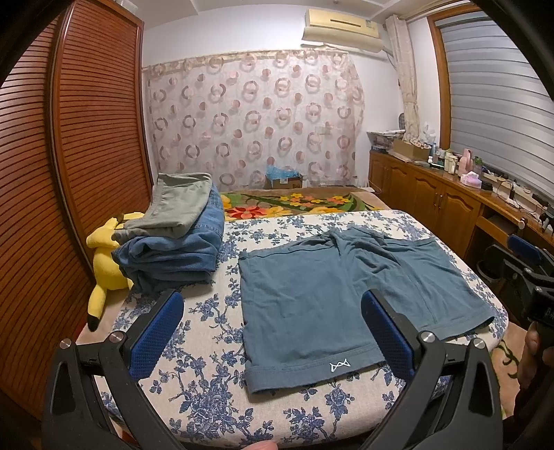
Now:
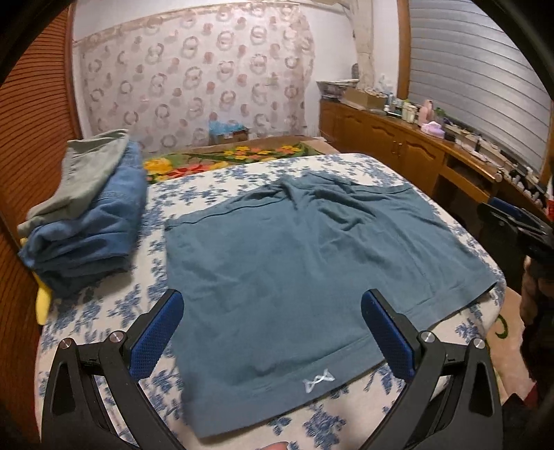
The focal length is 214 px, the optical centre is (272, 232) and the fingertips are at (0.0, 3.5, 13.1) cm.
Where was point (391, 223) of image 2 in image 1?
[411, 270]
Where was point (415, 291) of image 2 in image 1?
[420, 319]
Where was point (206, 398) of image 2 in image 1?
[262, 369]
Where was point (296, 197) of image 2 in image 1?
[340, 245]
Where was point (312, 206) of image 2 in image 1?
[351, 253]
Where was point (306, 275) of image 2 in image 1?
[341, 301]
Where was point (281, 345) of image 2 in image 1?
[318, 342]
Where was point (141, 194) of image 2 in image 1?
[223, 229]
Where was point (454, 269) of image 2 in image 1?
[457, 306]
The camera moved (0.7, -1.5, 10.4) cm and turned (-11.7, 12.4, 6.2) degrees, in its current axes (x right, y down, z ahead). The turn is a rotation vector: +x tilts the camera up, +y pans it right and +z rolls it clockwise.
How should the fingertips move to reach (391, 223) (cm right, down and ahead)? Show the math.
Match in image 1: (411, 270)
Lens distortion: too large to triangulate
Depth ≈ 27.6 cm
Right of the camera ≈ 17.3 cm
Down from the camera ≈ -1.3 cm
From the fingertips = (right, down, depth) - fingertips = (17.3, -1.3, 27.6) - (0.0, 3.5, 13.1) = (17.3, -4.8, 14.5) cm
Between the fingers? no
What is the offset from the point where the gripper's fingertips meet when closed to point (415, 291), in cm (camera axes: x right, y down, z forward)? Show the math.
Match in image 1: (420, 319)
Lens distortion: too large to triangulate
Depth ≈ 19.3 cm
Right of the camera ≈ 16.0 cm
Down from the camera ≈ 6.5 cm
From the fingertips = (right, down, depth) - fingertips = (16.0, 6.5, 19.3) - (0.0, 3.5, 13.1) = (16.0, 3.0, 6.2) cm
Between the fingers? no
